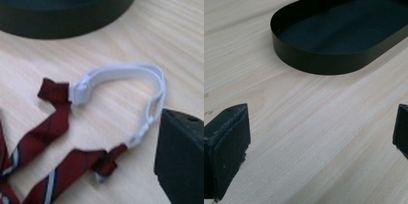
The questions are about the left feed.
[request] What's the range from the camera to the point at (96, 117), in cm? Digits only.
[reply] 20.4
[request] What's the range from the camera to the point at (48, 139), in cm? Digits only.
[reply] 18.8
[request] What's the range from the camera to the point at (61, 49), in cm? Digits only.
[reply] 23.2
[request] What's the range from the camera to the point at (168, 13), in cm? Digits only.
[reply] 26.1
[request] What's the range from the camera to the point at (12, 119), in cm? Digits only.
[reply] 19.7
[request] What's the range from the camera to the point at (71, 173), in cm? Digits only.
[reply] 16.8
